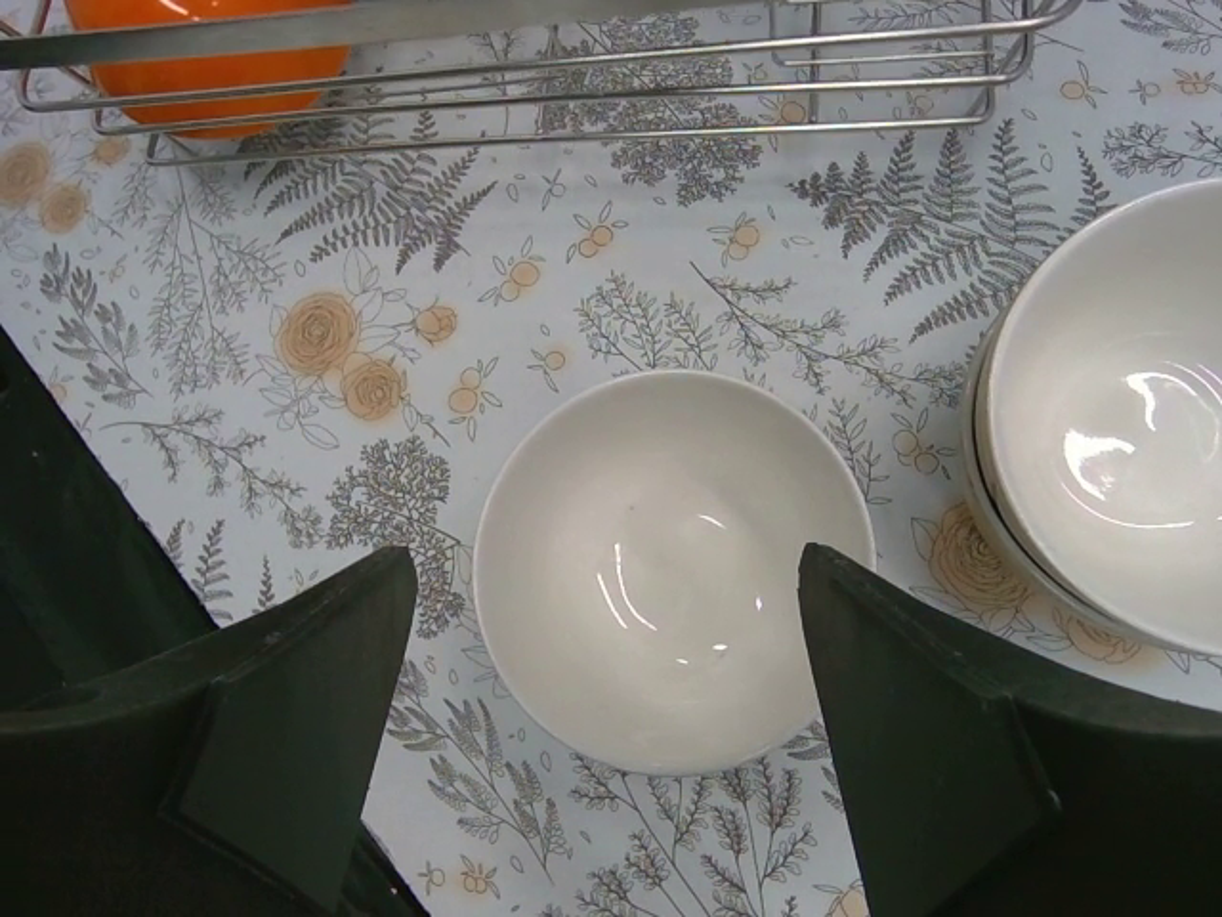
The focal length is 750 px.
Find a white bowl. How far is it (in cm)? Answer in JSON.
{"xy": [646, 524], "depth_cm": 28.3}
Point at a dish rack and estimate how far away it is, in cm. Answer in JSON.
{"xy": [909, 58], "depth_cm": 31.0}
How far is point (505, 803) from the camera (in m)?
0.273
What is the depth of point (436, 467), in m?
0.309
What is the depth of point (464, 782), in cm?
27.7
